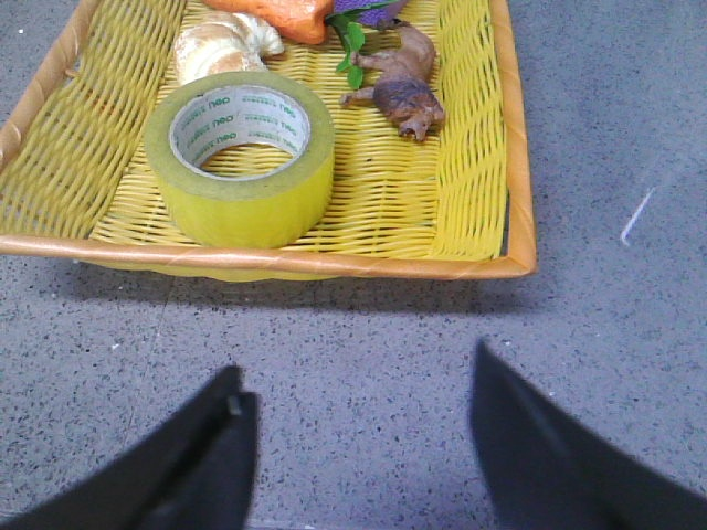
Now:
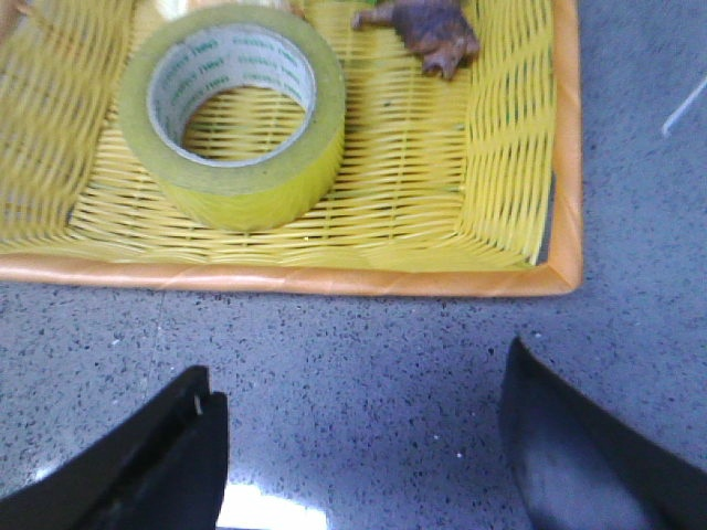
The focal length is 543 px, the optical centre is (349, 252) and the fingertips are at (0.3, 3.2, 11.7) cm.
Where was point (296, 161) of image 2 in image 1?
[292, 178]
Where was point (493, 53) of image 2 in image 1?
[456, 120]
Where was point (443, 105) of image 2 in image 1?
[417, 161]
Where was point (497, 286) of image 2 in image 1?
[464, 269]
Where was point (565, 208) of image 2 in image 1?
[518, 212]
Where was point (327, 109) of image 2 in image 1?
[320, 143]
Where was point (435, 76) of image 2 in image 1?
[410, 140]
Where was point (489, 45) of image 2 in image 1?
[453, 115]
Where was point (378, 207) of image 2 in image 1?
[362, 236]
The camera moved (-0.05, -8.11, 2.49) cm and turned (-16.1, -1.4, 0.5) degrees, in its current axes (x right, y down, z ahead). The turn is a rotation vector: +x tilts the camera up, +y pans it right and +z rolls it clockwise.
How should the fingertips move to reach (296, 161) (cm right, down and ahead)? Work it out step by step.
In image 1: (292, 178)
Lens distortion: small
Corrected for the turn = (292, 178) rotated by (16.1, 1.4, -0.5) degrees = (300, 13)
Disparity in y = 13 - 161 = -148 px
Pixels from centre = 13 - 252 = -239 px
Depth = (focal length · move down - pixels from centre · move ahead) / disparity = (543 · (-8.11) - (-239) · 2.49) / (-148) = (-4403.73 - (-595.11)) / (-148) = -3808.62 / (-148) = 25.7 cm
Right of the camera = (x - centre x) · depth / focal length = (296 - 349) · 25.7 / 543 = -2.5 cm
Down from the camera = (y - centre y) · depth / focal length = (161 - 252) · 25.7 / 543 = -4.3 cm
From the fingertips = (right, down, depth) - fingertips = (-2.5, -4.3, 25.7) - (0.3, 3.2, 11.7) = (-2.8, -7.5, 14.0) cm
If I closed now, would that point be between the fingertips? no
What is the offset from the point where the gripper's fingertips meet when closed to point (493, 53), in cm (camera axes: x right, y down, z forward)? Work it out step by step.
In image 1: (456, 120)
Lens distortion: small
Corrected for the turn = (456, 120) rotated by (16.1, 1.4, -0.5) degrees = (482, -61)
Disparity in y = -61 - 53 = -114 px
Pixels from centre = -61 - 252 = -313 px
Depth = (focal length · move down - pixels from centre · move ahead) / disparity = (543 · (-8.11) - (-313) · 2.49) / (-114) = (-4403.73 - (-779.37)) / (-114) = -3624.36 / (-114) = 31.8 cm
Right of the camera ≈ 8.3 cm
Down from the camera ≈ -11.5 cm
From the fingertips = (right, down, depth) - fingertips = (8.3, -11.5, 31.8) - (0.3, 3.2, 11.7) = (8.0, -14.7, 20.1) cm
If I closed now, would that point be between the fingertips? no
